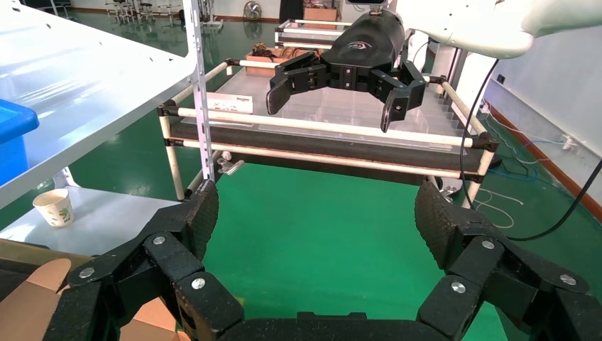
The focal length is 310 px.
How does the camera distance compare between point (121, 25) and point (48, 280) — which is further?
point (121, 25)

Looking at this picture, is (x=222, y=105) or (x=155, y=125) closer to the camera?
(x=222, y=105)

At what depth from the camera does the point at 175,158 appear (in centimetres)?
115.7

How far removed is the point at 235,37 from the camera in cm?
450.8

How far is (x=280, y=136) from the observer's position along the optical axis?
1.05 metres

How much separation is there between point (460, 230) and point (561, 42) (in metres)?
3.19

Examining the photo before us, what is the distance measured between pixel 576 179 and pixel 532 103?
2.701 ft

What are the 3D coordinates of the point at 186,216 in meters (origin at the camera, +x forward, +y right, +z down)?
(0.124, -0.046, 0.017)

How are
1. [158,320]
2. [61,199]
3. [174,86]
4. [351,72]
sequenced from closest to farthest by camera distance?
[351,72] < [158,320] < [174,86] < [61,199]

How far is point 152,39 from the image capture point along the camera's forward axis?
4.26 meters

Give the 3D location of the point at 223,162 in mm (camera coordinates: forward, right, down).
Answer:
(1124, -282, -43)

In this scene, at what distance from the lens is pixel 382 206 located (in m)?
0.73

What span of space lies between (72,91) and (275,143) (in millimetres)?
636

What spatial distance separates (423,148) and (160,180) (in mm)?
1721

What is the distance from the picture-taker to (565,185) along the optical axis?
7.121ft

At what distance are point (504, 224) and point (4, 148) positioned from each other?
2.17 metres

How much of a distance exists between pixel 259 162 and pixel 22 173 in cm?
80.5

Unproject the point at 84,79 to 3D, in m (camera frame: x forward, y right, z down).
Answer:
(0.526, -0.374, -0.162)

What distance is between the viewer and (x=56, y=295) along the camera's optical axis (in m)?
0.42

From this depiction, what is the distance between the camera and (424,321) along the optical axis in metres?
0.07

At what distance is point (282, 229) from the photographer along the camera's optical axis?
2.128 ft

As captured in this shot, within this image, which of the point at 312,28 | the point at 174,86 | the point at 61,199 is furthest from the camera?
the point at 312,28

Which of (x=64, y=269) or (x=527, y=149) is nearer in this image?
(x=64, y=269)
